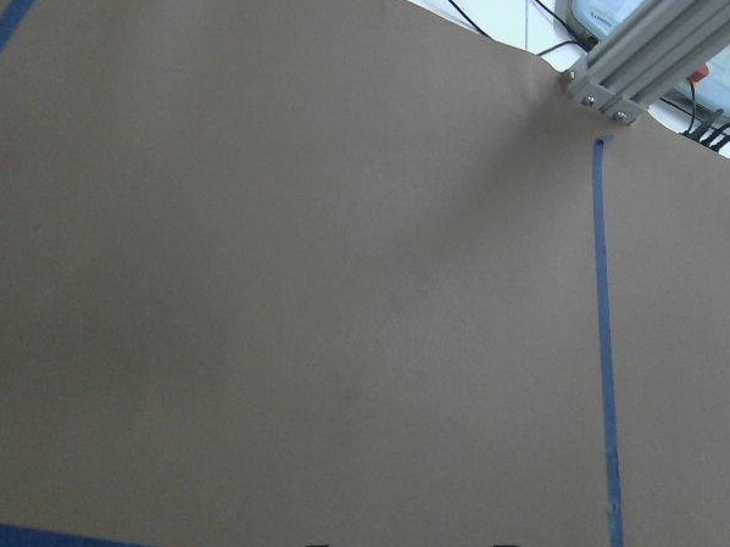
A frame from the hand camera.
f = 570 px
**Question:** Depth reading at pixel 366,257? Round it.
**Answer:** 0.33m

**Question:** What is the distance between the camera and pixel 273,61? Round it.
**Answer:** 0.36m

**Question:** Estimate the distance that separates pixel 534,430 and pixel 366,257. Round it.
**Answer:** 0.14m

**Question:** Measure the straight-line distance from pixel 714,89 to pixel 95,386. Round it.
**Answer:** 0.80m

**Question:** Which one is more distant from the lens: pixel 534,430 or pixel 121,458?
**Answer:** pixel 534,430

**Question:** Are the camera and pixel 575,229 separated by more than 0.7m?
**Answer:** no

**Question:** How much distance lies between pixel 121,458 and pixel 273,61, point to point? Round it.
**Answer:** 0.25m

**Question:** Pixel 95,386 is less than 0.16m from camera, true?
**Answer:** no

